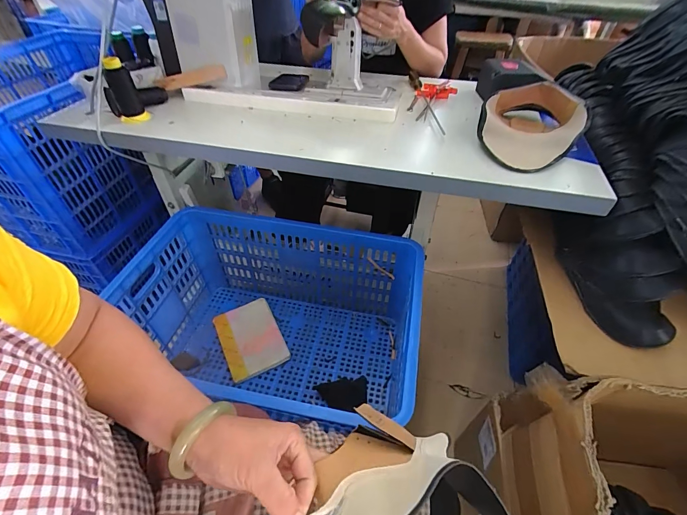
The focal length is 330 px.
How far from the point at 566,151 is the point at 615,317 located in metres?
0.31

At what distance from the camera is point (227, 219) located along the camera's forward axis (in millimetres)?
806

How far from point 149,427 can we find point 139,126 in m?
0.72

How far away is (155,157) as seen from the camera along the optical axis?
3.004 feet

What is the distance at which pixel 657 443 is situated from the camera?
2.766 feet

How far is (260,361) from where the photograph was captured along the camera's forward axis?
32.39 inches

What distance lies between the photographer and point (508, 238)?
5.077ft

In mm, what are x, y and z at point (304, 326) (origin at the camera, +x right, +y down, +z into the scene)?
(-108, 193, 922)

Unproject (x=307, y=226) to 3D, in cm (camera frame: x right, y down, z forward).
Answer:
(-8.5, -7.2, 77.4)

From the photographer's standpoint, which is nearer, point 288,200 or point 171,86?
point 171,86

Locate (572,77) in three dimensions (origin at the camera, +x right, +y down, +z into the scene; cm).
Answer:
(59.7, -46.8, 87.3)

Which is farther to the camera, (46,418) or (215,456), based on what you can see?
(215,456)

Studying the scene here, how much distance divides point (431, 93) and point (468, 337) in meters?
0.83

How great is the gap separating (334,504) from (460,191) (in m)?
0.54

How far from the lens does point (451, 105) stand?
86.3 centimetres

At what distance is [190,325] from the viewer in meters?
0.90

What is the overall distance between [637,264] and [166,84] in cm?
106.5

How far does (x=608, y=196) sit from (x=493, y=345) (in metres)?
0.75

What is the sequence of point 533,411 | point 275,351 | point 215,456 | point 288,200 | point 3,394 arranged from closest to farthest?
point 3,394, point 215,456, point 533,411, point 275,351, point 288,200

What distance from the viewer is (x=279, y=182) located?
1719 millimetres

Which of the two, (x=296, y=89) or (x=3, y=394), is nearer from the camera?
(x=3, y=394)

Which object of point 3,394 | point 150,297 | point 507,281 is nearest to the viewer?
point 3,394

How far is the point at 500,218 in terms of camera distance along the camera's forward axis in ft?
4.84
